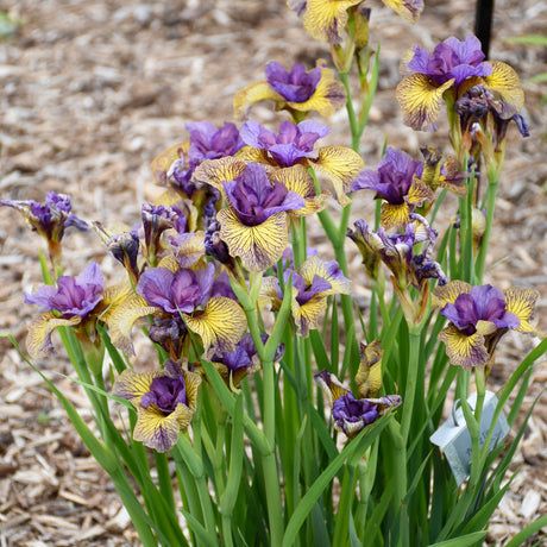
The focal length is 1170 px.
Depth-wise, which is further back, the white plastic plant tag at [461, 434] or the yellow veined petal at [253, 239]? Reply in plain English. Of the pair the white plastic plant tag at [461, 434] and the yellow veined petal at [253, 239], the one farther out is the white plastic plant tag.
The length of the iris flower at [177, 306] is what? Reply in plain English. The longest side of the iris flower at [177, 306] is approximately 3.5 in.
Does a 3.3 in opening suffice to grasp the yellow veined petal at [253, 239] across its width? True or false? true
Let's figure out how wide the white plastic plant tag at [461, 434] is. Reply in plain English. The width of the white plastic plant tag at [461, 434] is 1.6 in.
